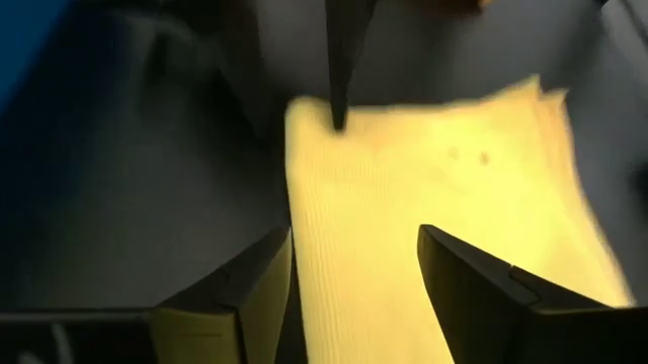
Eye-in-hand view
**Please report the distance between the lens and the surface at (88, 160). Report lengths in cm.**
16.4 cm

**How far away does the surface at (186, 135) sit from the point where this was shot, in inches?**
7.1 in

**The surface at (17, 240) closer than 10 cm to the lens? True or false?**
False

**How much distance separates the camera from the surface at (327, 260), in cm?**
16.2 cm

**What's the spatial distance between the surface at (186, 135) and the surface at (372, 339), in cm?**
14.2 cm

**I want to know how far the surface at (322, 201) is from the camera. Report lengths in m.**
0.174 m

